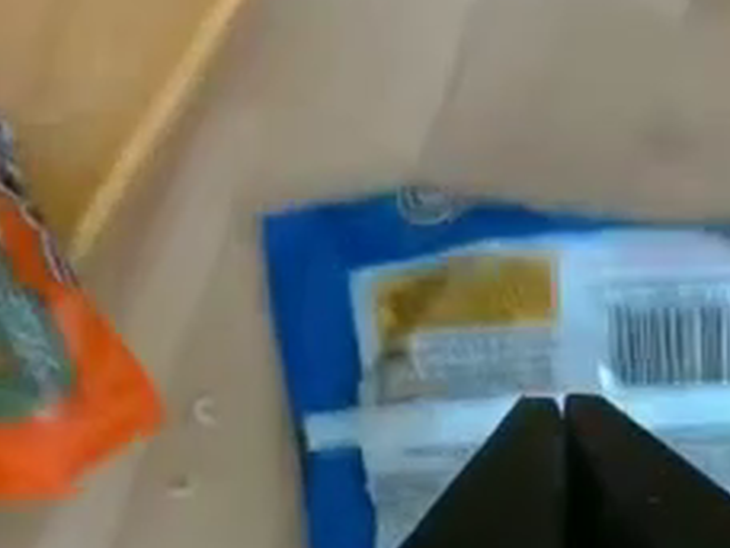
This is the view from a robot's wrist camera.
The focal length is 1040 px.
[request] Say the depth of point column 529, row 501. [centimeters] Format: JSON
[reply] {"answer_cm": 7.8}
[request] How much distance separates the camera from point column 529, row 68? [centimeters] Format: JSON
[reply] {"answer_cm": 23.4}
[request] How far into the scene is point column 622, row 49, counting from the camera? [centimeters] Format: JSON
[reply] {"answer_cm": 23.7}
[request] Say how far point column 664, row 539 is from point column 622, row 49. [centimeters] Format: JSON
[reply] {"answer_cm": 18.5}
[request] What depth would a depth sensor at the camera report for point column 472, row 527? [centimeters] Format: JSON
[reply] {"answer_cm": 7.4}
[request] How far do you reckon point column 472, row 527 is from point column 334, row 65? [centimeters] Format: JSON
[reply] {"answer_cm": 16.7}
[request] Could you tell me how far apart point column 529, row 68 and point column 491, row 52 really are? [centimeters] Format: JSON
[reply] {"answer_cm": 1.0}
